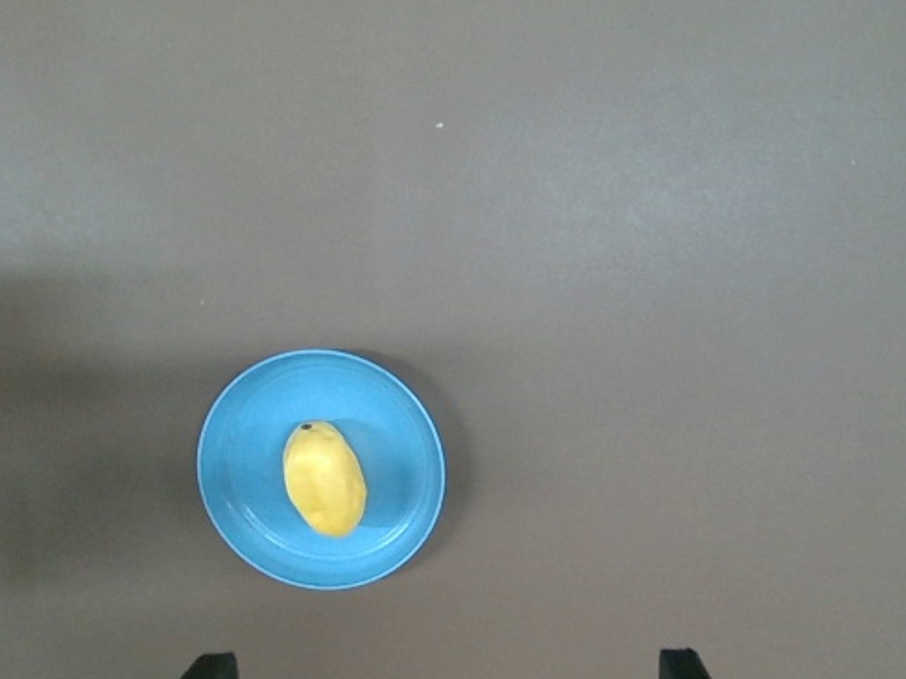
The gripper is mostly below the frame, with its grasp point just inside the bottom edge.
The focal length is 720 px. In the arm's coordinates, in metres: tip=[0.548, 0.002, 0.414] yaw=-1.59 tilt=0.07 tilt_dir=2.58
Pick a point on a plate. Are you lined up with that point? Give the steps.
Plate: pixel (290, 390)
Going straight down, the gripper lands at: (498, 386)
Gap right in the picture ~ -0.163 m
Gap up in the picture ~ -0.001 m
Picture right, in the arm's axes = (cos(yaw), sin(yaw)) = (cos(-1.59), sin(-1.59)) = (-0.019, -1.000)
Picture up, in the arm's axes = (-sin(yaw), cos(yaw)) = (1.000, -0.019)
Move = gap right * picture right + gap up * picture up = -0.163 * (-0.019, -1.000) + (-0.001) * (1.000, -0.019) = (0.002, 0.163) m
Goal = tip + move = (0.548, 0.002) + (0.002, 0.163) = (0.550, 0.165) m
Distance to move = sqrt(0.002**2 + 0.163**2) = 0.163 m
Lined up (within 0.02 m)? 0.163 >= 0.02, so no
